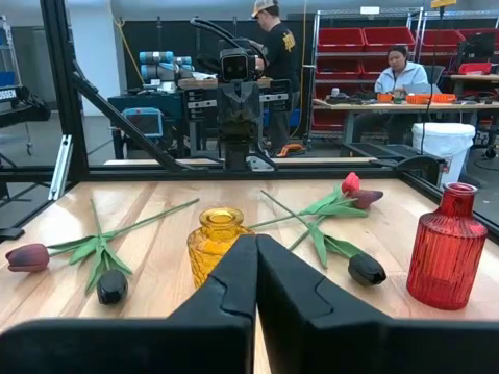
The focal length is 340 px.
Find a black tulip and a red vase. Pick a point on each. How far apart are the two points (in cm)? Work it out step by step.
Black tulip: at (365, 270), depth ≈ 37.5 cm
Red vase: at (450, 235), depth ≈ 32.6 cm
Offset across the image ≈ 7.8 cm
Depth offset = 37.5 − 32.6 = 4.9 cm
Total distance = √(offset across the image² + depth offset²) = √(7.8² + 4.9²) = 9.2 cm
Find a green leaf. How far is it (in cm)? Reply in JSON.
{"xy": [88, 248], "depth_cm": 46.0}
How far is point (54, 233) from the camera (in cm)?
52.6
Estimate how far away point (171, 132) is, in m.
3.00
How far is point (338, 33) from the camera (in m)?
4.04
